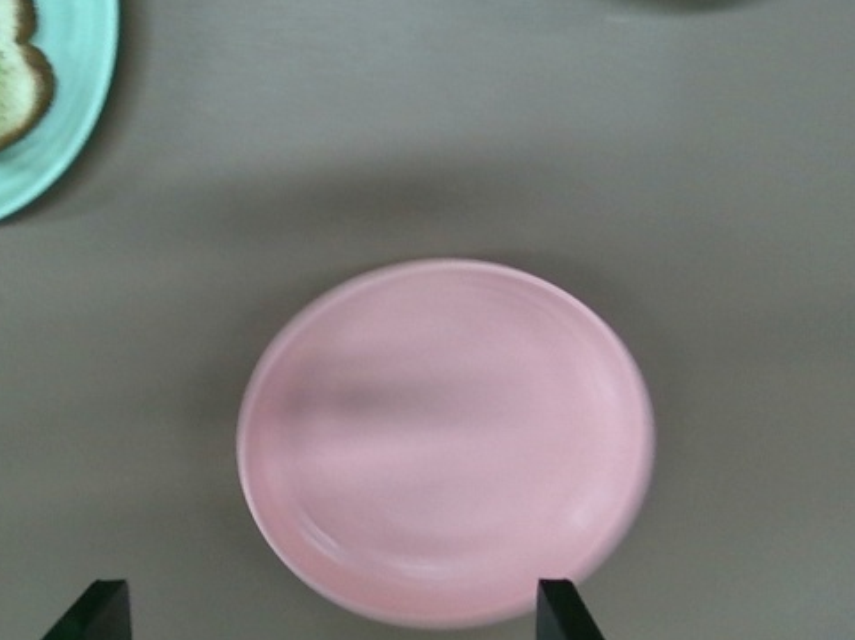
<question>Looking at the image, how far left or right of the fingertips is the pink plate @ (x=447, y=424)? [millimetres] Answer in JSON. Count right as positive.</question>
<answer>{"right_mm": 45}</answer>
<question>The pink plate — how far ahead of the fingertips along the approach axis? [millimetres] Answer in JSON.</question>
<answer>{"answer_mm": 188}</answer>
